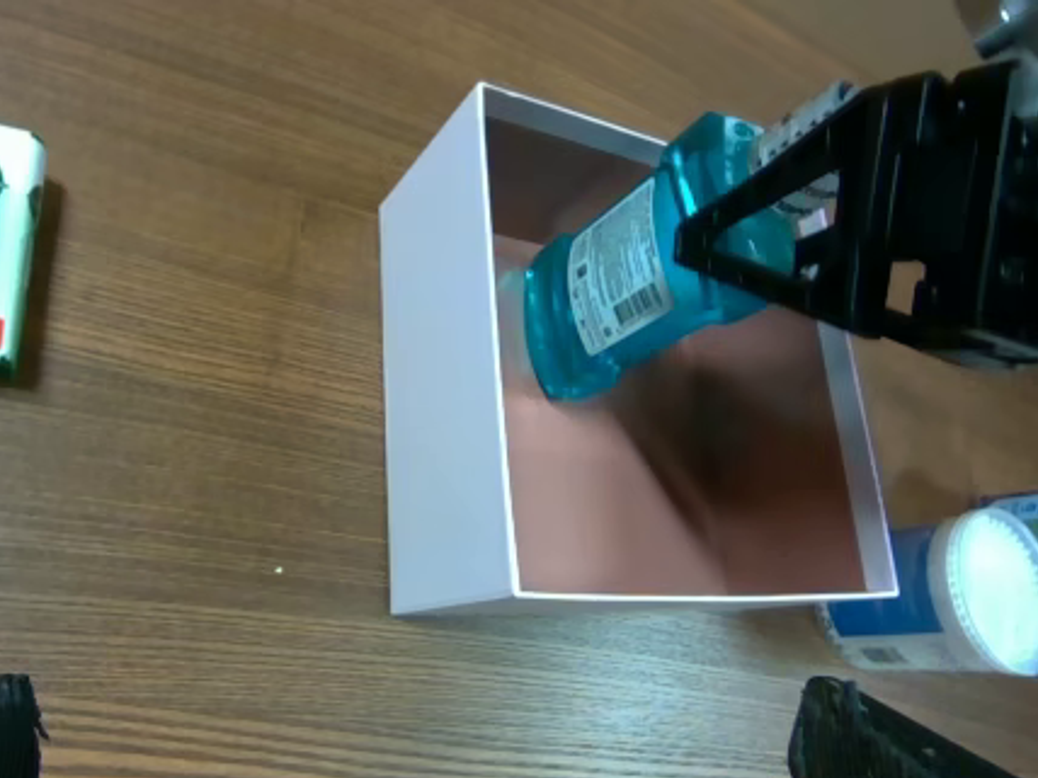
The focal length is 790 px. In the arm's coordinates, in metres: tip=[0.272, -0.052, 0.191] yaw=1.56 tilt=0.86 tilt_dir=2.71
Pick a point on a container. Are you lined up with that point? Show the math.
Container: at (976, 614)
Where the gripper would land if lowered vertically: (158, 697)
Gap right in the picture: about 0.353 m
Gap up in the picture: about 0.038 m
Picture right, in the arm's axes = (cos(yaw), sin(yaw)) = (cos(1.56), sin(1.56)) = (0.011, 1.000)
Picture up, in the arm's axes = (-sin(yaw), cos(yaw)) = (-1.000, 0.011)
Move = gap right * picture right + gap up * picture up = 0.353 * (0.011, 1.000) + 0.038 * (-1.000, 0.011) = (-0.034, 0.353) m
Goal = tip + move = (0.272, -0.052) + (-0.034, 0.353) = (0.238, 0.301) m
Distance to move = sqrt((-0.034)^2 + 0.353^2) = 0.355 m
Lined up (within 0.02 m)? 0.355 >= 0.02, so no
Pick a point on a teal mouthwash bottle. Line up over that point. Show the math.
Teal mouthwash bottle: at (614, 301)
Where the gripper would land if lowered vertically: (158, 697)
Gap right in the picture: about 0.157 m
Gap up in the picture: about 0.158 m
Picture right, in the arm's axes = (cos(yaw), sin(yaw)) = (cos(1.56), sin(1.56)) = (0.011, 1.000)
Picture up, in the arm's axes = (-sin(yaw), cos(yaw)) = (-1.000, 0.011)
Move = gap right * picture right + gap up * picture up = 0.157 * (0.011, 1.000) + 0.158 * (-1.000, 0.011) = (-0.156, 0.159) m
Goal = tip + move = (0.272, -0.052) + (-0.156, 0.159) = (0.116, 0.107) m
Distance to move = sqrt((-0.156)^2 + 0.159^2) = 0.223 m
Lined up before the move (within 0.02 m)? 0.223 >= 0.02, so no
